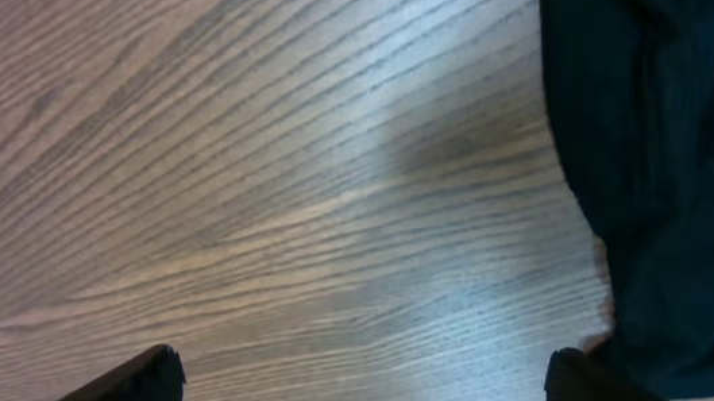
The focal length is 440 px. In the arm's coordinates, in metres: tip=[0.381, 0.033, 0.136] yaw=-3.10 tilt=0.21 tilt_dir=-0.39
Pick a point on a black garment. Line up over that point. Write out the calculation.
Black garment: pixel (671, 41)
Where the gripper would land: (417, 186)
Error right in the image ≈ 0.090 m
Error up in the image ≈ 0.070 m
Image right, in the arm's axes = (cos(yaw), sin(yaw)) = (cos(-3.10), sin(-3.10)) = (-0.999, -0.042)
Image up, in the arm's axes = (-sin(yaw), cos(yaw)) = (0.042, -0.999)
Move = error right * image right + error up * image up = 0.090 * (-0.999, -0.042) + 0.070 * (0.042, -0.999) = (-0.087, -0.074) m
Target = tip + move = (0.381, 0.033) + (-0.087, -0.074) = (0.294, -0.041) m
Distance to move = sqrt((-0.087)^2 + (-0.074)^2) = 0.114 m
Lined up to begin with (within 0.02 m)? 0.114 >= 0.02, so no
